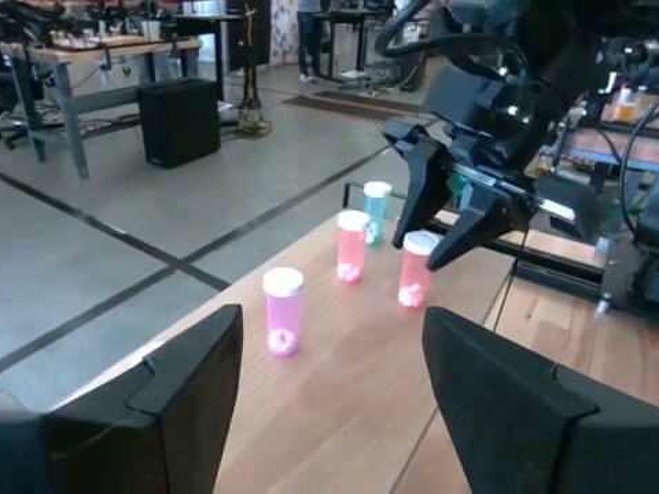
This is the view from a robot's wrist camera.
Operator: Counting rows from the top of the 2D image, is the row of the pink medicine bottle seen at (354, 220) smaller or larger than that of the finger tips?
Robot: Smaller
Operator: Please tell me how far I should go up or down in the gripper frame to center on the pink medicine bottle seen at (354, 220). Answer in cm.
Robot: Down: 5.0 cm
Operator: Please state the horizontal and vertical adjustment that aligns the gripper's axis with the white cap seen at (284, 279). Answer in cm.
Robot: Left: 2.1 cm; down: 6.5 cm
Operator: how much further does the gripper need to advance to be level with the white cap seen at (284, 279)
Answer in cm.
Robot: 17.8 cm
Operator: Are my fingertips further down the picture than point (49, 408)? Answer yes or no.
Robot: No
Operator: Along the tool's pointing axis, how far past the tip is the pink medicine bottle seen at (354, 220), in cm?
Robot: 26.9 cm
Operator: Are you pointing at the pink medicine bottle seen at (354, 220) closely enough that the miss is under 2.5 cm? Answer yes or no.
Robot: No
